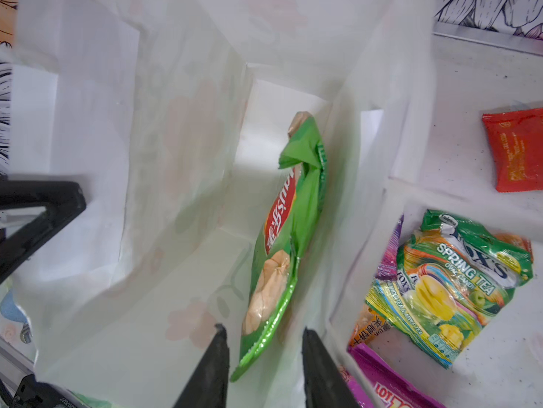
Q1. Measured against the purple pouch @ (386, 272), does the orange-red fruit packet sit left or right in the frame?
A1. right

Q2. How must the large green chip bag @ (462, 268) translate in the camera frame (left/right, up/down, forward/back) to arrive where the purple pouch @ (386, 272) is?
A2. left: 7.9 centimetres, down: 1.0 centimetres, forward: 1.9 centimetres

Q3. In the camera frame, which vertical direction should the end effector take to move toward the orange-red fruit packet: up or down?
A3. up

